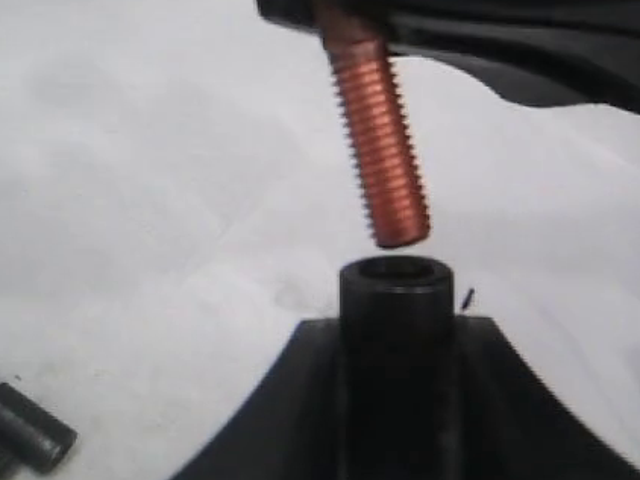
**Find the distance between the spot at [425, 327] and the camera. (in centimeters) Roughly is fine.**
11

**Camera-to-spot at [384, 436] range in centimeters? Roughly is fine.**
11

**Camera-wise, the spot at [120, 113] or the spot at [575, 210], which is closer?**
spot at [120, 113]

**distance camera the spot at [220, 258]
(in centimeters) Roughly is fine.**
40

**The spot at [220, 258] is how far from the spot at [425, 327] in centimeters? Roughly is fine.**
30

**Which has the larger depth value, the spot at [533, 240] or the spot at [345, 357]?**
spot at [533, 240]

